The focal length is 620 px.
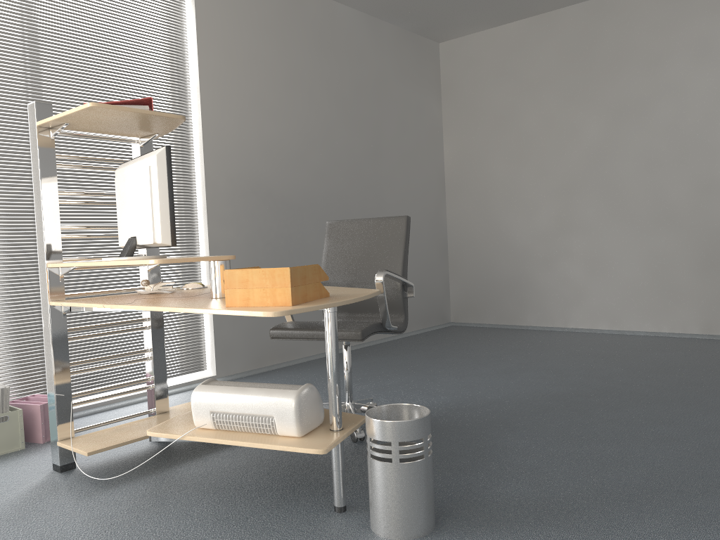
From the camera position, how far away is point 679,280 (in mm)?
5248

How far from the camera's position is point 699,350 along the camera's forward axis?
4634mm

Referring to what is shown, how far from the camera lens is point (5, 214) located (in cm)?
335

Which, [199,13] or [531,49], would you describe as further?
[531,49]

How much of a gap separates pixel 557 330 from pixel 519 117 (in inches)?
82.2

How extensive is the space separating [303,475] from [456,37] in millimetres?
5234

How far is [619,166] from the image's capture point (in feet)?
18.0

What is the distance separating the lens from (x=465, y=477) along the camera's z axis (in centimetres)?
237

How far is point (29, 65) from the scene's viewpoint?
3.46 metres

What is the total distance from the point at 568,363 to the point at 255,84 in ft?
9.97

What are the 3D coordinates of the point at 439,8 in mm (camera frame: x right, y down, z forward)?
(709, -2348, 5591)

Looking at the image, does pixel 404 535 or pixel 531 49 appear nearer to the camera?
pixel 404 535

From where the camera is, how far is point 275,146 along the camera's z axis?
478 centimetres

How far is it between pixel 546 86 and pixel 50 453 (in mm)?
5075

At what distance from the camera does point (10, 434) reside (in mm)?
2966

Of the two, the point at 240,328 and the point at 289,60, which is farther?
the point at 289,60

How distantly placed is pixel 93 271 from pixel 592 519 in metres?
3.01

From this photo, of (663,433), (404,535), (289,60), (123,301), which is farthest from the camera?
(289,60)

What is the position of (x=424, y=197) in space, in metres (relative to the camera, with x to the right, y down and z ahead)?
(0.65, -0.74, 6.33)

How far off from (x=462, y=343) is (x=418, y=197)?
5.28 feet

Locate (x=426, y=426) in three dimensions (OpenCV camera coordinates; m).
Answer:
(0.21, 0.48, 1.93)

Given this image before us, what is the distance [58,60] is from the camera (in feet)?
11.7

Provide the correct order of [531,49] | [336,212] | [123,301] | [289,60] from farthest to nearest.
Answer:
1. [531,49]
2. [336,212]
3. [289,60]
4. [123,301]
